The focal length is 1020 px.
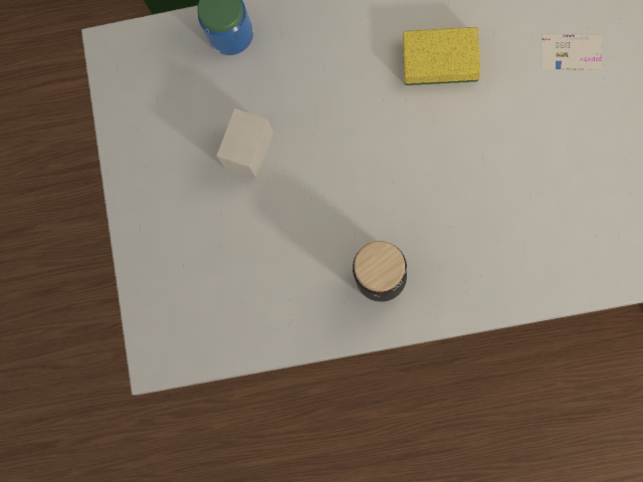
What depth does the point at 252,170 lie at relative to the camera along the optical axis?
1.47 meters

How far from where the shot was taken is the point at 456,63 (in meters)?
1.48

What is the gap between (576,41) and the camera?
1513mm

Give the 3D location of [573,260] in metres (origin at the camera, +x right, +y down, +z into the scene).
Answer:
(0.357, 0.028, 1.455)

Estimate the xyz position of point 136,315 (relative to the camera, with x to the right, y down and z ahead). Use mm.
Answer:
(-271, 109, 1492)

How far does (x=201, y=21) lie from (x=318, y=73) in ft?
0.64

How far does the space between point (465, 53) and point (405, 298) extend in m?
0.37

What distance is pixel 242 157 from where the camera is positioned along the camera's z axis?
4.761 feet

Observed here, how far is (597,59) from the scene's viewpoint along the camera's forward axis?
1505mm

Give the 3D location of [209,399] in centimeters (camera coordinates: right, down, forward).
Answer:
(-26.2, 37.0, 238.5)

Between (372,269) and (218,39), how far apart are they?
414 millimetres

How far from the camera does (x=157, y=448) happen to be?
2.37 meters

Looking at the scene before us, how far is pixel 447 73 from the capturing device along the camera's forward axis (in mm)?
1481

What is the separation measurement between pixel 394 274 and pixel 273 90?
36.2 cm

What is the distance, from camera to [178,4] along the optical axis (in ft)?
7.51

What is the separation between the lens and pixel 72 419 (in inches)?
94.60

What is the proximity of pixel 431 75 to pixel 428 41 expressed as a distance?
52mm

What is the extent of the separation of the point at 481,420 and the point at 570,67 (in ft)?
3.46
